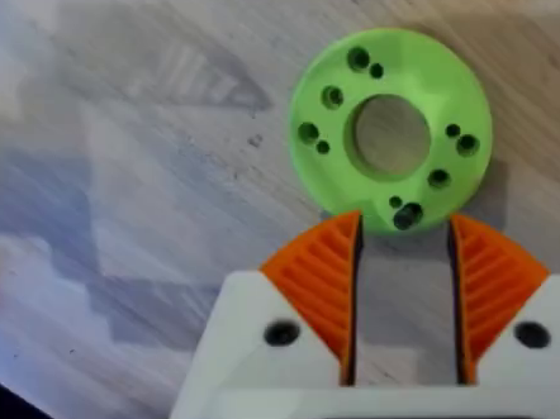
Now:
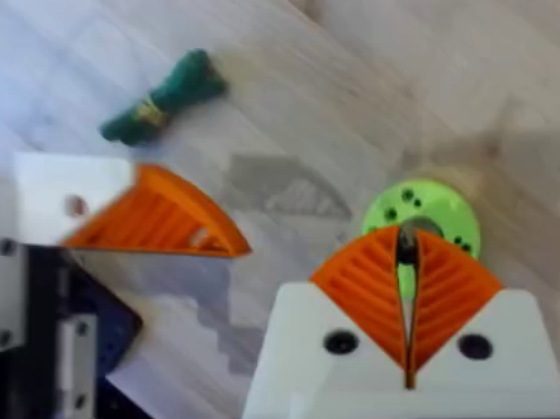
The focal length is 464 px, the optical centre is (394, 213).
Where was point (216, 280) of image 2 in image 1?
[69, 210]
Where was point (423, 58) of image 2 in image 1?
out of view
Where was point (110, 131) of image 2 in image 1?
out of view
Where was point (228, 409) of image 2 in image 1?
[119, 386]
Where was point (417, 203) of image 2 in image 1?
[377, 72]
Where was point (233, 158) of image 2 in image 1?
[61, 9]
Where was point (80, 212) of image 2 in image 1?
out of view
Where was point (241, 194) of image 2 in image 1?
[85, 69]
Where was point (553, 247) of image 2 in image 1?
out of view
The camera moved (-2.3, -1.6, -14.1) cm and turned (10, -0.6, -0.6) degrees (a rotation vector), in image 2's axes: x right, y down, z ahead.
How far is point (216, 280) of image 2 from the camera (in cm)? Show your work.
In image 1: (69, 210)
Lens distortion: small
Without the rotation = (69, 210) rotated by (-10, 0.6, 0.6) degrees = (71, 288)
Parallax in x = 71 - 216 = -145 px
Pixels from centre = 71 - 394 = -323 px
Depth = (focal length × move right - pixels from centre × move ahead) / parallax = (464 × (-2.3) - (-323) × (-14.1)) / (-145) = (-1067.2 - 4554.3) / (-145) = -5621.5 / (-145) = 38.8 cm
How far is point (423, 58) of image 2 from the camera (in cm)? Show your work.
In image 1: out of view, so can't triangulate
Depth by eye ≈ 34.6 cm
